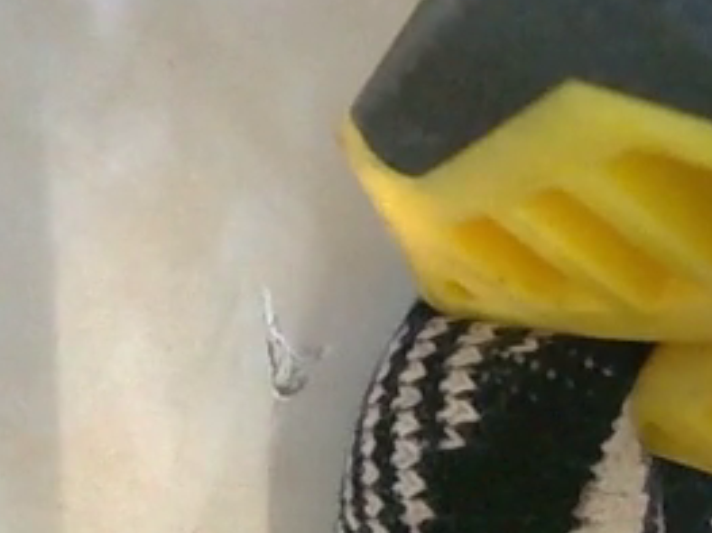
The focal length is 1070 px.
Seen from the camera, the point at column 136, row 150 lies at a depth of 97 millimetres.
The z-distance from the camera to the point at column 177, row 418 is 98 millimetres.
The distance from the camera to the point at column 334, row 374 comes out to 106 millimetres.
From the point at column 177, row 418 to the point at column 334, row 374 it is 16 millimetres.
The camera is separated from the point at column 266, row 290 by 103 millimetres.
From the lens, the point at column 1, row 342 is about 91 millimetres away.
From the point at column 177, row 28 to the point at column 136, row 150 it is 12 millimetres.
